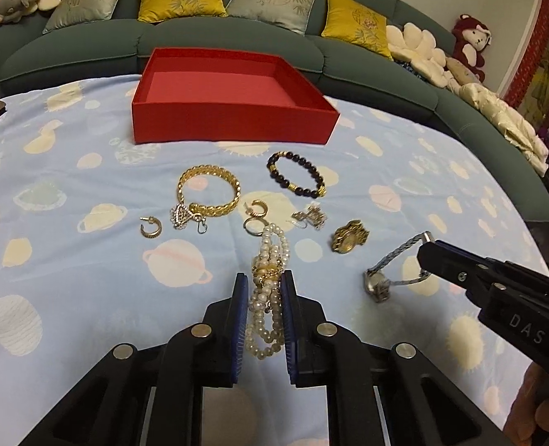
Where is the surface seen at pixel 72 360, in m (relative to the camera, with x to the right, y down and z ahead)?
(-0.127, 0.089, 0.107)

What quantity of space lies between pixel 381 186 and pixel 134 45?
0.918 m

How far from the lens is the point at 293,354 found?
0.071m

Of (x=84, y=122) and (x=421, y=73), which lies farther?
(x=421, y=73)

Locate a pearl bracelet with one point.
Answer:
(268, 271)

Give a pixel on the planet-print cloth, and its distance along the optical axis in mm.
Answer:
[57,271], 138 mm

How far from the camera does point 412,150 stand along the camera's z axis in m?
0.408

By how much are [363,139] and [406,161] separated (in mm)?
81

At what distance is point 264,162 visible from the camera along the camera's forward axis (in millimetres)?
271

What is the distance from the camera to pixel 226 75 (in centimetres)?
41.0

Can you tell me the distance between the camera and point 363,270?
0.696ft

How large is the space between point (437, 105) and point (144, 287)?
4.778 feet

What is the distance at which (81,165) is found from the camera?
8.09 inches

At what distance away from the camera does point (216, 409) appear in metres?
0.120

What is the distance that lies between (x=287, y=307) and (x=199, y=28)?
41.16 inches

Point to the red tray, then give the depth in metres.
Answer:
(232,120), 0.260 metres

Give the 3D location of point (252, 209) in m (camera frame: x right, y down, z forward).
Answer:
(-0.019, -0.012, 0.221)

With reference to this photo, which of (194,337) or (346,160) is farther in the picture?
(346,160)

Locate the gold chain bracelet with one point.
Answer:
(209, 196)

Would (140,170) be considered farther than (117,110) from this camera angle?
No

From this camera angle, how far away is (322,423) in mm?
125
